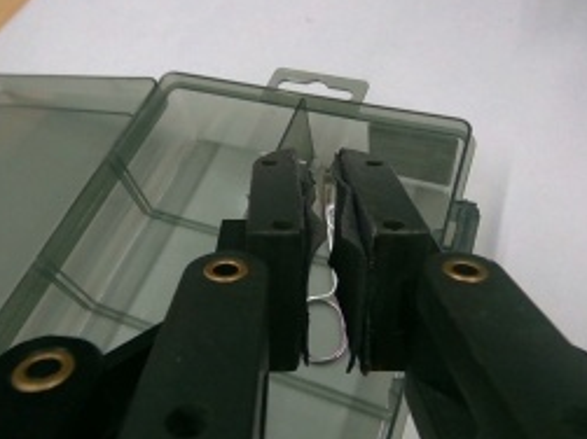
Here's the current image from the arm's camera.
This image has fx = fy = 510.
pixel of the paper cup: No paper cup in this image
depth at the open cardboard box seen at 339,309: Can't see any open cardboard box
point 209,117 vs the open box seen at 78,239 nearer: The open box seen at 78,239
